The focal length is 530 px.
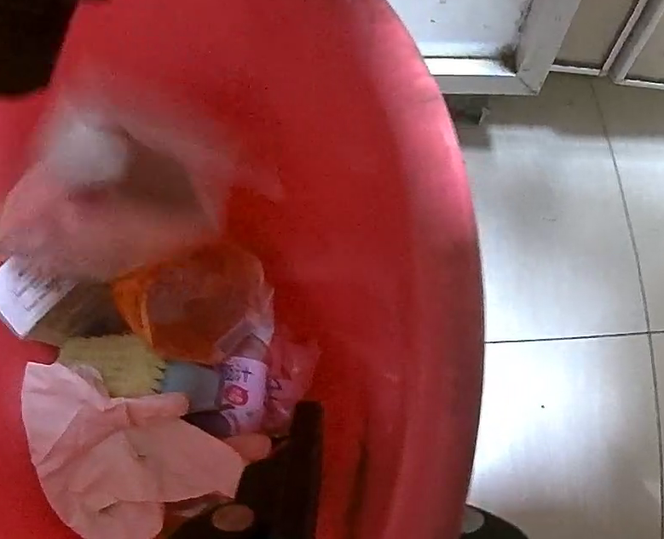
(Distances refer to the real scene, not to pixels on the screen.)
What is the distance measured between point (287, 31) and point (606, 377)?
280mm

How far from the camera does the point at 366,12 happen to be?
0.083m

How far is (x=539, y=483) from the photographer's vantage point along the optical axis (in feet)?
0.879

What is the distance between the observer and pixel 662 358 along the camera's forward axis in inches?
11.31

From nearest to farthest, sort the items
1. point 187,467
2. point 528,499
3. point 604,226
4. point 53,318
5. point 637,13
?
point 187,467, point 53,318, point 637,13, point 528,499, point 604,226

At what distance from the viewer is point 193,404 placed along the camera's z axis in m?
0.163

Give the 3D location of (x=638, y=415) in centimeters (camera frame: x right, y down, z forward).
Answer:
(19.1, 9.0, 27.7)

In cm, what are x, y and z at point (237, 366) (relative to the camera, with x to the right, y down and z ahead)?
(-3.1, 3.2, 16.8)

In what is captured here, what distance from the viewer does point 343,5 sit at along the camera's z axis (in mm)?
85

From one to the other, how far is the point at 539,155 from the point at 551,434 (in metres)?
0.183

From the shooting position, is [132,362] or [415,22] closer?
[132,362]

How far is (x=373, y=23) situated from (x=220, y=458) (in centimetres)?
12.4

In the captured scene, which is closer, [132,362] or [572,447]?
[132,362]

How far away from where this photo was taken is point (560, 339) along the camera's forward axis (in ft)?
0.959

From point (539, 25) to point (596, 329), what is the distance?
183 millimetres

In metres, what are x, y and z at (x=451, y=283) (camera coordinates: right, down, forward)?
(0.016, 0.002, 0.067)

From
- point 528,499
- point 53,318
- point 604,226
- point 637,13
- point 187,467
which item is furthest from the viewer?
point 604,226

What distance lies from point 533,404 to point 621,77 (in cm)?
20.9

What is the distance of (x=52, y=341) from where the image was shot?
0.179m

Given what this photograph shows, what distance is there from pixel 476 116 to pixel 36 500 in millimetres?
319

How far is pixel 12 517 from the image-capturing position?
0.155 metres

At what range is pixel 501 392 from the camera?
0.931 ft

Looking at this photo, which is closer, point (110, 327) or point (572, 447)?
point (110, 327)
